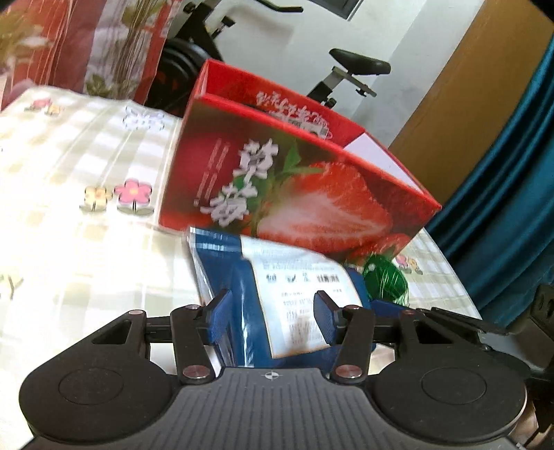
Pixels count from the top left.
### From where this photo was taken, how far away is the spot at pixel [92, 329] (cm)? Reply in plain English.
It's 13.5 centimetres away.

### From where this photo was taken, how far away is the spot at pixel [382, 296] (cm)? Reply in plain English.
It's 25.6 centimetres away.

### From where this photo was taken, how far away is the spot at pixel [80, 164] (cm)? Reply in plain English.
It's 22.5 centimetres away.

